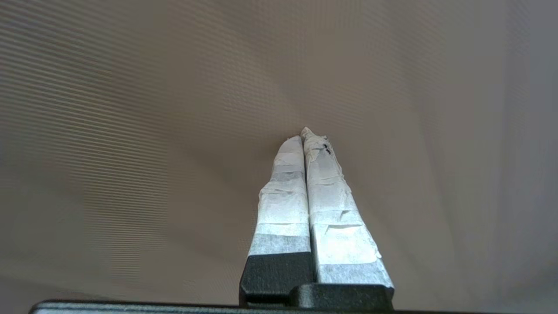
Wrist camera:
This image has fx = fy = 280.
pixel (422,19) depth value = 13cm
